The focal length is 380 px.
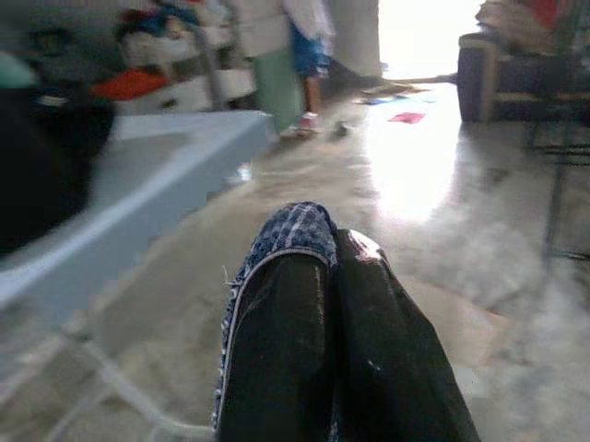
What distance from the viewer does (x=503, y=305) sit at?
3.002ft

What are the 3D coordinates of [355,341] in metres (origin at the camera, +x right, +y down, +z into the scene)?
(0.009, 0.019, 0.059)

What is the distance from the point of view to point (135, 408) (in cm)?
86.3

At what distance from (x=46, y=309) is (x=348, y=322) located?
305 millimetres

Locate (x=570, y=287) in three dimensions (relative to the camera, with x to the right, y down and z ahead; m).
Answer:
(0.677, 0.165, 0.921)

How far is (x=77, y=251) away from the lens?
0.999ft

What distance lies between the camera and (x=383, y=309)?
0.06m

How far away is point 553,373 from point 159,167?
0.87 meters

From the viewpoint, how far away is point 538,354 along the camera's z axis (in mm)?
815

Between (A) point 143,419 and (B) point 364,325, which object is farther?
(A) point 143,419

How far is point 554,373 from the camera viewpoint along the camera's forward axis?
78.4cm

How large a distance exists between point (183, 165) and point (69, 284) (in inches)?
6.40

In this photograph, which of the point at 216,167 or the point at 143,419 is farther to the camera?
the point at 143,419

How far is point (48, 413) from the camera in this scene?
884 mm

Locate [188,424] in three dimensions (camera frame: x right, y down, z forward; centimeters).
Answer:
(-23.5, 44.5, 81.5)

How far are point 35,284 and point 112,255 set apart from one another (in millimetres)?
65

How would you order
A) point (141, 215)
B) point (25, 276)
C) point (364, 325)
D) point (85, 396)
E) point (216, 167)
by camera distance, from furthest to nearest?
1. point (85, 396)
2. point (216, 167)
3. point (141, 215)
4. point (25, 276)
5. point (364, 325)

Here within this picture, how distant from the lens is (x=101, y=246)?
0.32 m

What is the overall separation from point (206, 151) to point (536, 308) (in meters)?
0.87

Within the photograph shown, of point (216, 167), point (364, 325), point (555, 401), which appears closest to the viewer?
point (364, 325)

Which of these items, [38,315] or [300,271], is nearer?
[300,271]

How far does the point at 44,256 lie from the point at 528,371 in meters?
0.90

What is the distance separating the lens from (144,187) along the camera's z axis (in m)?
0.37
